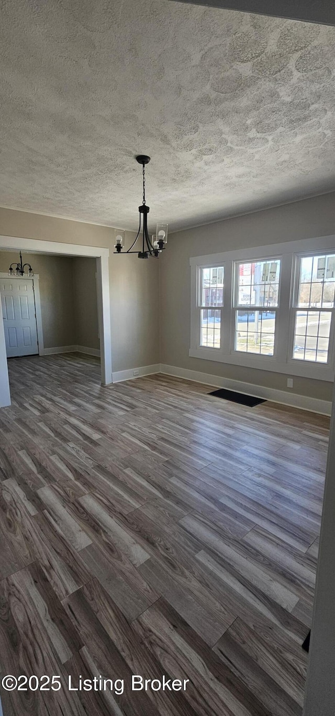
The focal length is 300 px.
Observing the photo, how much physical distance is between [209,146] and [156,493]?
284 cm

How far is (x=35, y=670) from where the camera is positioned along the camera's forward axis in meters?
1.21

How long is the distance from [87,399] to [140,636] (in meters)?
3.47

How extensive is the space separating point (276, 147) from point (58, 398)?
13.5 feet

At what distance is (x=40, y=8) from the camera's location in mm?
1298

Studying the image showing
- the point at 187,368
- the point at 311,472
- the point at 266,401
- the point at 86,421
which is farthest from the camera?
the point at 187,368

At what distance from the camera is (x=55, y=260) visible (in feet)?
26.9

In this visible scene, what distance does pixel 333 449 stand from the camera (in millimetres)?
761

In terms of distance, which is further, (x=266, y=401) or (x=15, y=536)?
(x=266, y=401)

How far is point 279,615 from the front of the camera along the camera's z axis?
1425mm

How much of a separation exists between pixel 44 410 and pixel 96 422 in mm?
924

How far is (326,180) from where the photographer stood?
10.5ft

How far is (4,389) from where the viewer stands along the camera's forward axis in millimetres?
4250

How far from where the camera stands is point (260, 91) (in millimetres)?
1812

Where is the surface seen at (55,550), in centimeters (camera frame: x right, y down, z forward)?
(-68, 117, 180)

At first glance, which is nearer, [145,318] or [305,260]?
[305,260]

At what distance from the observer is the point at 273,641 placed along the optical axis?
1312 mm

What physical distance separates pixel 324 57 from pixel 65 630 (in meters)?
3.10

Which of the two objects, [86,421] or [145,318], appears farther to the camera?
[145,318]

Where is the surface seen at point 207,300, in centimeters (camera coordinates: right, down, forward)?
(70, -100, 520)

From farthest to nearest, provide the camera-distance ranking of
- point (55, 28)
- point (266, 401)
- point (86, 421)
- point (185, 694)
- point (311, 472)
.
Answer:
point (266, 401)
point (86, 421)
point (311, 472)
point (55, 28)
point (185, 694)

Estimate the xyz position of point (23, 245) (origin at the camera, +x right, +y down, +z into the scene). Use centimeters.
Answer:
(-201, -157, 413)

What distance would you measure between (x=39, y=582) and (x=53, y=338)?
7498 millimetres
